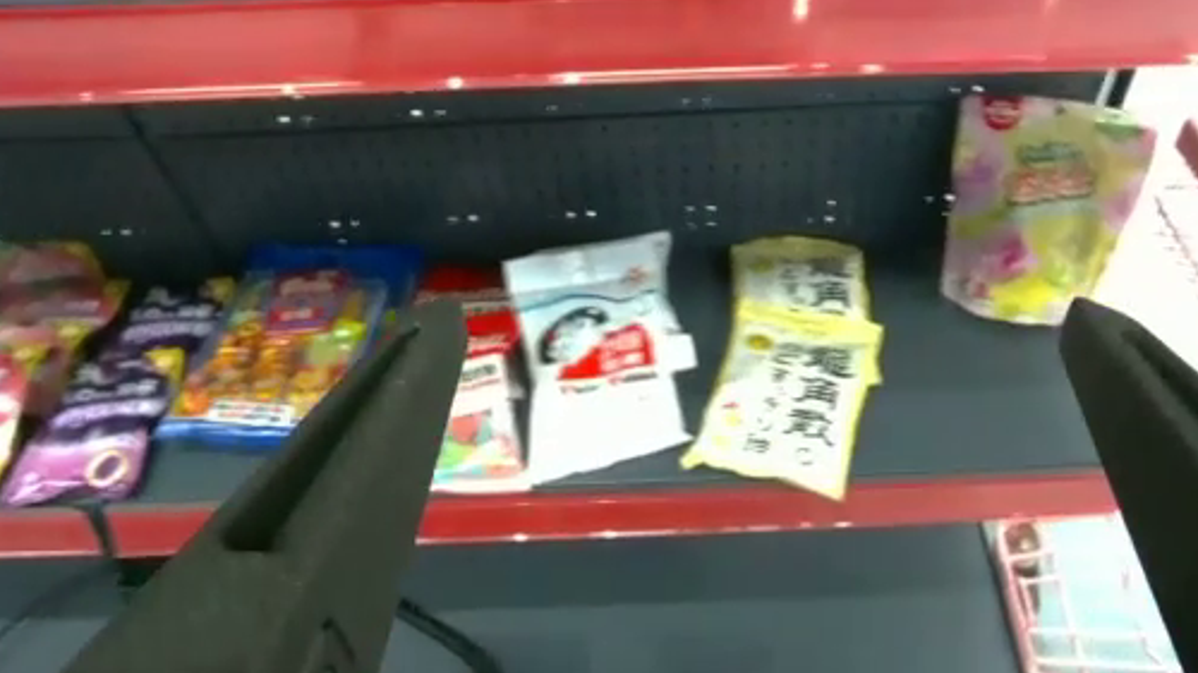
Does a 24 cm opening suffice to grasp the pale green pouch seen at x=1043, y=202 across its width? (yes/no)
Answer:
yes
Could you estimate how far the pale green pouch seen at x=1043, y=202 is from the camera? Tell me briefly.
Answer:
Estimated at 71.8 cm.
